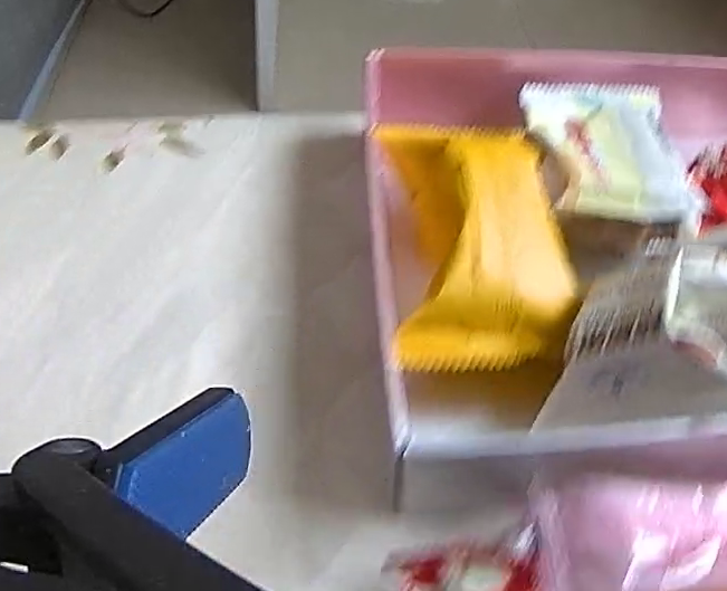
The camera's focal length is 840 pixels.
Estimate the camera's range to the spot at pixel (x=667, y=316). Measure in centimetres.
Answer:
23.8
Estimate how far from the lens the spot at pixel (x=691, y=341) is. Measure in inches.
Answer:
9.2
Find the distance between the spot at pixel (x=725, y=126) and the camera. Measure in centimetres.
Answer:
38.1
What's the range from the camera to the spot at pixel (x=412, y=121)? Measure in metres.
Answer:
0.371
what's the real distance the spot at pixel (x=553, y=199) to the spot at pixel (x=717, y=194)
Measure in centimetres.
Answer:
6.7
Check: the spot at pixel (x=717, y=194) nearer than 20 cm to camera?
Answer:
No
